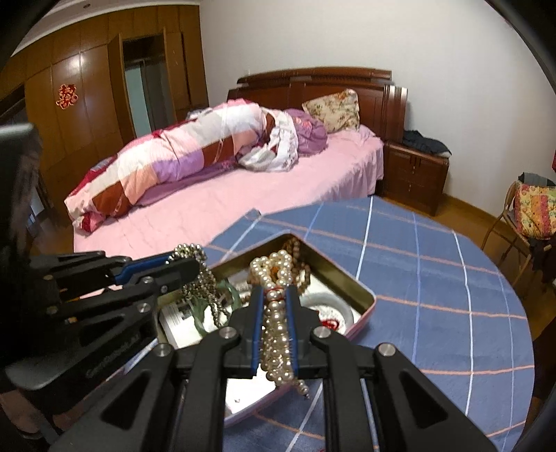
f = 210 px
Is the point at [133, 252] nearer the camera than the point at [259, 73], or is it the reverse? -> the point at [133, 252]
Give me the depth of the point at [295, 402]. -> 0.153 m
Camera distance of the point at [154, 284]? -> 0.106 m
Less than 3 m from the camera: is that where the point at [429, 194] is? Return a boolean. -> true
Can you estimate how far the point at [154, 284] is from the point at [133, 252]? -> 0.586 m
